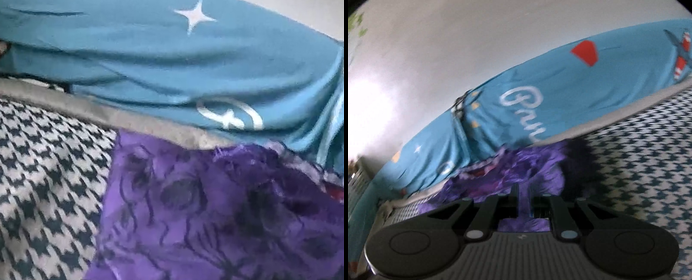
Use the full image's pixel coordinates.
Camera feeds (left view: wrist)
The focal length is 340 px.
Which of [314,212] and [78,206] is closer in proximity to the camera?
[78,206]

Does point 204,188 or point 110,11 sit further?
point 110,11

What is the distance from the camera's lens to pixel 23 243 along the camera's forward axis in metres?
0.208

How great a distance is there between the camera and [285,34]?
37.5 centimetres

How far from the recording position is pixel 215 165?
0.297m

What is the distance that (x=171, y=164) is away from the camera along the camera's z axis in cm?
26.5

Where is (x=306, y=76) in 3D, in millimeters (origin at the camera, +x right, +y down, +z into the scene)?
(152, -78, 368)

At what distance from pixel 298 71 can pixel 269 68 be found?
0.034 m

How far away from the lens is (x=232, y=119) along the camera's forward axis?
15.00 inches

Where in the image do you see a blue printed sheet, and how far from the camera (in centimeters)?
(154, 49), 38.4 centimeters

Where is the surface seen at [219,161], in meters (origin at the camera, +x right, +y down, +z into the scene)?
(0.043, 0.019, 0.306)

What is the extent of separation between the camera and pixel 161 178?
0.248m

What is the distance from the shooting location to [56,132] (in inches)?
13.01

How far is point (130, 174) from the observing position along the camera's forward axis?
25.0 centimetres

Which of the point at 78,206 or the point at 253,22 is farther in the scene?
the point at 253,22

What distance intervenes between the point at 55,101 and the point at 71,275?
0.231m

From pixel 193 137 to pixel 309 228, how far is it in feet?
0.539

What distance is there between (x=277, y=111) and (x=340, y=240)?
0.165 m
